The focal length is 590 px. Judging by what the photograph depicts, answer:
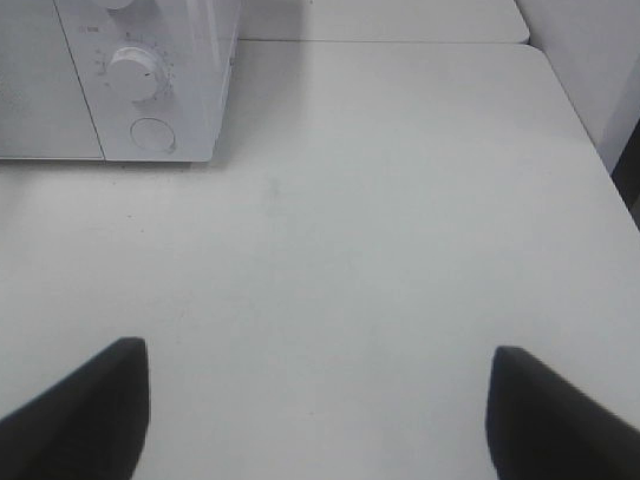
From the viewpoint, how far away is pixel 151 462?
352mm

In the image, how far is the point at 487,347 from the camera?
0.403 m

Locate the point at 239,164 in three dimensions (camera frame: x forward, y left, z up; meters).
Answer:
(0.531, 0.073, 0.068)

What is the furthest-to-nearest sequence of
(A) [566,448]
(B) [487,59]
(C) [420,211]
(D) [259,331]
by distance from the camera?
(B) [487,59], (C) [420,211], (D) [259,331], (A) [566,448]

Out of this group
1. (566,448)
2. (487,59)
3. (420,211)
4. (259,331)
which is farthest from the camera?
(487,59)

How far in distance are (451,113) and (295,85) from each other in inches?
6.43

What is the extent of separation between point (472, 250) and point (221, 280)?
0.196 metres

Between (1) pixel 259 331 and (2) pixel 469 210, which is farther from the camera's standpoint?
(2) pixel 469 210

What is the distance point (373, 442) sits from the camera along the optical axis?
35.8 centimetres

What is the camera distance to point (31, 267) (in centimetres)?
45.1

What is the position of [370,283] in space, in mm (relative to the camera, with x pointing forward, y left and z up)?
(440, -37, -33)

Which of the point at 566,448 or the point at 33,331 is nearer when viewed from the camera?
the point at 566,448

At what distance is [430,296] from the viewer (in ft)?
1.416

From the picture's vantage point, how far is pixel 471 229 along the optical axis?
0.478 metres

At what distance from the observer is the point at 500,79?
2.045ft

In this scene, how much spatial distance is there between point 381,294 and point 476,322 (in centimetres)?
6.9

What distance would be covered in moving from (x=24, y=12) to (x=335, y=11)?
401 millimetres

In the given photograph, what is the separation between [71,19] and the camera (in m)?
0.415

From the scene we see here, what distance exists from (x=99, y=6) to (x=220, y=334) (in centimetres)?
24.1

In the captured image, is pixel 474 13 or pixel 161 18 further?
pixel 474 13

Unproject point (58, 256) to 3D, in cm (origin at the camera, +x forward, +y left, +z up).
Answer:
(45.8, 20.0, -1.3)

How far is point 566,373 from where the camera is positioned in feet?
1.280

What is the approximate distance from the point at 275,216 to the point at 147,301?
0.123 meters
